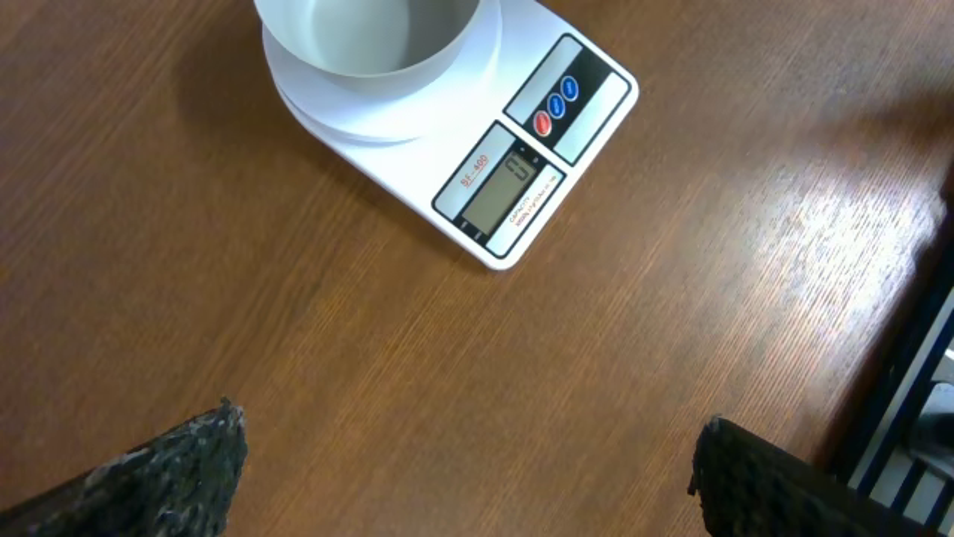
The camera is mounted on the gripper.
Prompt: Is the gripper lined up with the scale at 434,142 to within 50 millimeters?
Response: yes

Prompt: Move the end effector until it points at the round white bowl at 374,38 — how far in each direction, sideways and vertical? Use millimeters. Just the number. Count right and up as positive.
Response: (-61, 70)

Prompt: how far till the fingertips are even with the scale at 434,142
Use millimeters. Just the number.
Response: 227

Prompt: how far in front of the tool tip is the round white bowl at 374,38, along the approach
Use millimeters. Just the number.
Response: 245

